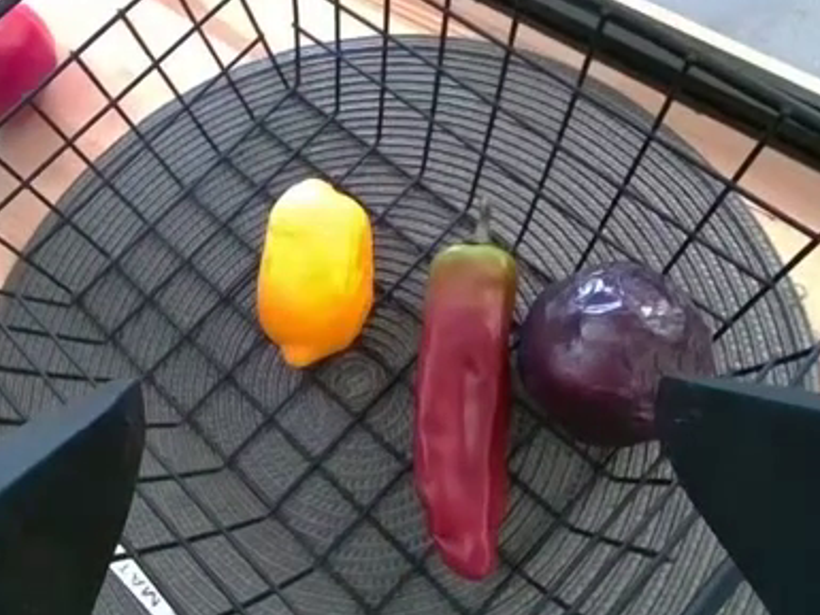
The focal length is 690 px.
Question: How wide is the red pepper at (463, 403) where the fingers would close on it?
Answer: Roughly 3.5 centimetres

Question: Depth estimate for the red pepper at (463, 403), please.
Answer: Roughly 25.6 centimetres

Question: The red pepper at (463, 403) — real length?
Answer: Roughly 12.3 centimetres

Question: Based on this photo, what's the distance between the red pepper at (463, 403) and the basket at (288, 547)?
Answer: Roughly 9.4 centimetres

